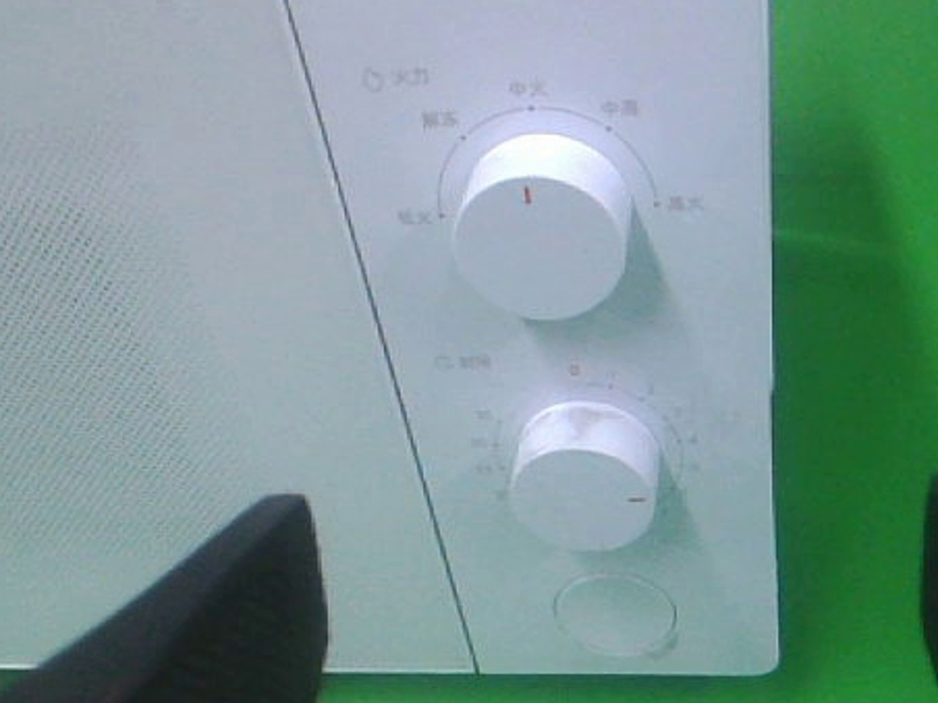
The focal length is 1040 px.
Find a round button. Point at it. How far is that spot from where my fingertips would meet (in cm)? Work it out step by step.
Where the fingertips would meet: at (605, 555), depth: about 12.0 cm
Round button: at (613, 612), depth: about 30.2 cm
Forward = object depth - fingertip depth = 30.2 - 12.0 = 18.2 cm
Right of the fingertips: about 0.2 cm
Down from the fingertips: about 6.4 cm
Distance = sqrt(forward^2 + right^2 + down^2) = sqrt(18.2^2 + 0.2^2 + 6.4^2) = 19.3 cm
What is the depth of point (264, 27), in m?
0.203
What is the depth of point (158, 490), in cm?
28.1
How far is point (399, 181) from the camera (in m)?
0.221
